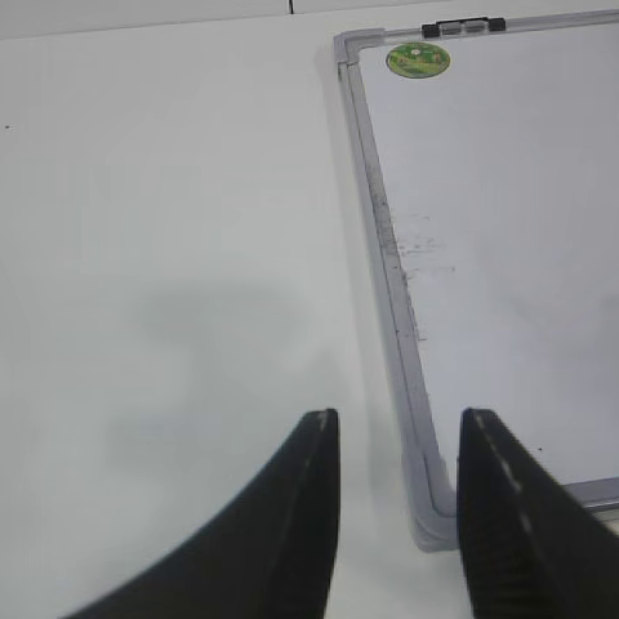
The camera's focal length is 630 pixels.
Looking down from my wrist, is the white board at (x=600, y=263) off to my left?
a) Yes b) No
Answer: b
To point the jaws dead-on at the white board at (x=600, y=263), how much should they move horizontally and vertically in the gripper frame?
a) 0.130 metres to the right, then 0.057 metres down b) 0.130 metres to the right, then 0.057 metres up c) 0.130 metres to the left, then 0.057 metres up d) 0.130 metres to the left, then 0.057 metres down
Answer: a
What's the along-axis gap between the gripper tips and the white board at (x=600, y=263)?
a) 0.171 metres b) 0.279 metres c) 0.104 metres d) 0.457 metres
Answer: b
